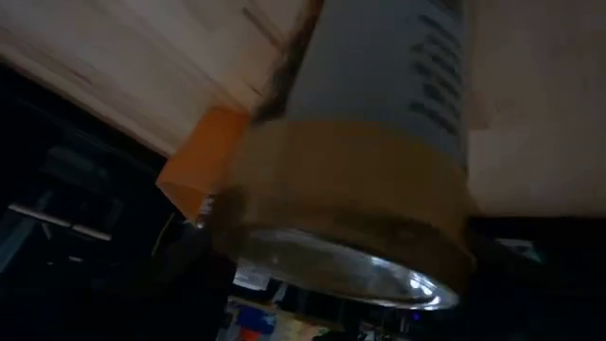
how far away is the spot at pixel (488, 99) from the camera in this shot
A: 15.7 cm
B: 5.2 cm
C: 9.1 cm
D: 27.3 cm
A
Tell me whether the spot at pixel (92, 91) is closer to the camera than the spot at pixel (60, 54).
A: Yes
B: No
B
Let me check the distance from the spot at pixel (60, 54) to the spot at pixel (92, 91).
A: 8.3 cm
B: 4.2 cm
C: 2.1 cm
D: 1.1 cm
B
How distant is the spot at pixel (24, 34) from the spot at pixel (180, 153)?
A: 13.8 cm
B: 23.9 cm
A
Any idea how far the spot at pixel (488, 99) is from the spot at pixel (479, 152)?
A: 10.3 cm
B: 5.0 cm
B
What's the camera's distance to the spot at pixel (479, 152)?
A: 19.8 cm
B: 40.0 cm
A
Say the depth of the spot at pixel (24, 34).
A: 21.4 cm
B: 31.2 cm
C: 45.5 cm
A
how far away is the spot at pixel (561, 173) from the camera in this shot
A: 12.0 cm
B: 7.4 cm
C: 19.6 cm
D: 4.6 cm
C
